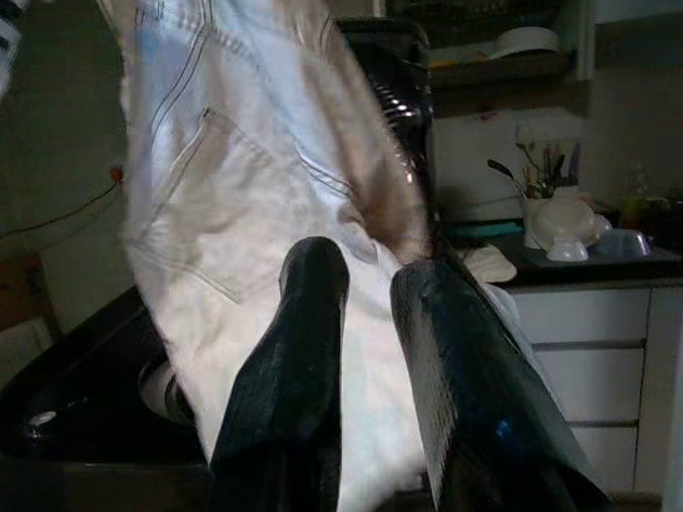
### Checking: how far is the surface at x=311, y=323 from my camera right now? I need it in centimetres.
That's 7.0 cm.

### Checking: how far is the surface at x=319, y=363 from my camera right now? I need it in centimetres.
That's 6.4 cm.

### Checking: how far is the surface at x=550, y=244 from my camera right now? I need it in centimetres.
That's 102.3 cm.

